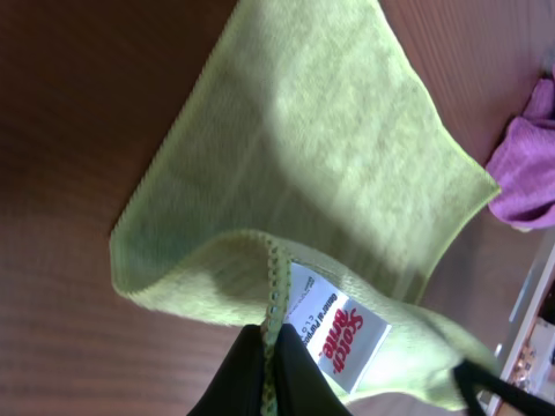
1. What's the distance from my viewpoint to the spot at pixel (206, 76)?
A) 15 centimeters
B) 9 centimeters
A) 15 centimeters
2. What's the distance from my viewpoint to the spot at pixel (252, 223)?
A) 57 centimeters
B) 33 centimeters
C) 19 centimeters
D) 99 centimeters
C) 19 centimeters
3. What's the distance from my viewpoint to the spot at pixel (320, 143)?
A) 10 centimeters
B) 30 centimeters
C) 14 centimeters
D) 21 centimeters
D) 21 centimeters
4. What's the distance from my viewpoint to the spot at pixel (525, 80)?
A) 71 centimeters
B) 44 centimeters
B) 44 centimeters
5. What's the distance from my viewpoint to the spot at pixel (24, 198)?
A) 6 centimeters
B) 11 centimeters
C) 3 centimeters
B) 11 centimeters
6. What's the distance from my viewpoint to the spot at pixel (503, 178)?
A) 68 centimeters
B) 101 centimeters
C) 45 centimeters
C) 45 centimeters
